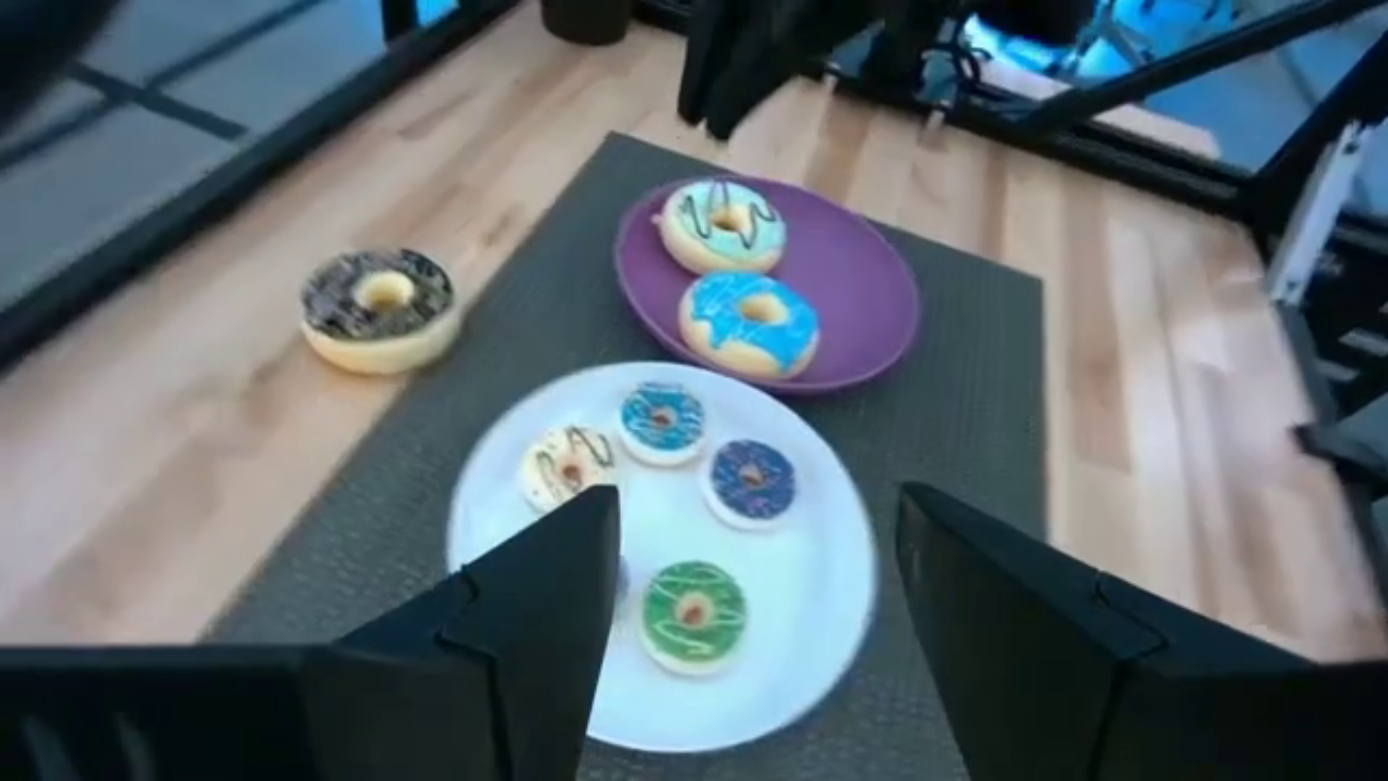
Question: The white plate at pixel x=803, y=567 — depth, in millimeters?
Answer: 345 mm.

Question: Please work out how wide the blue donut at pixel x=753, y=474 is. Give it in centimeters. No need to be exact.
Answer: 4 cm.

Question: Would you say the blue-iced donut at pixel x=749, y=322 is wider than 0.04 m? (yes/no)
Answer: Yes.

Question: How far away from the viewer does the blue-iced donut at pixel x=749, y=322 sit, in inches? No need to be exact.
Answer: 16 in.

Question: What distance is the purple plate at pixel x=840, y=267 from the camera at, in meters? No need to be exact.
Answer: 0.50 m.

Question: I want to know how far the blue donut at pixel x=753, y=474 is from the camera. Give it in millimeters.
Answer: 359 mm.

